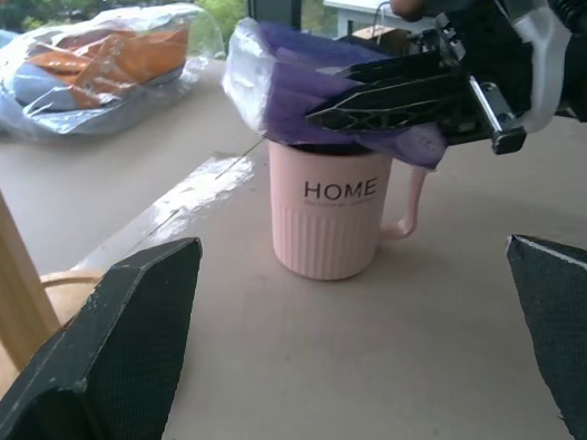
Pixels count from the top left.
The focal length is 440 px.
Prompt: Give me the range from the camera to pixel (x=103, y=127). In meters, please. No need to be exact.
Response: 0.46 meters from the camera.

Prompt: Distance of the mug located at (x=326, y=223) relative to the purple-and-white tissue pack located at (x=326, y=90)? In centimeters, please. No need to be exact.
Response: About 9 centimeters apart.

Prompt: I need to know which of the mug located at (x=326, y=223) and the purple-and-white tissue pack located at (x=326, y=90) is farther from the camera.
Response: the mug

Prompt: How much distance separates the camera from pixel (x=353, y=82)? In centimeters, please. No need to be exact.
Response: Its depth is about 21 centimeters.

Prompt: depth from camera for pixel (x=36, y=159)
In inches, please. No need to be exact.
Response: Depth: 17 inches.

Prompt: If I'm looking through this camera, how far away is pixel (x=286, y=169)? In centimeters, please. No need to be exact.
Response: Its depth is about 25 centimeters.

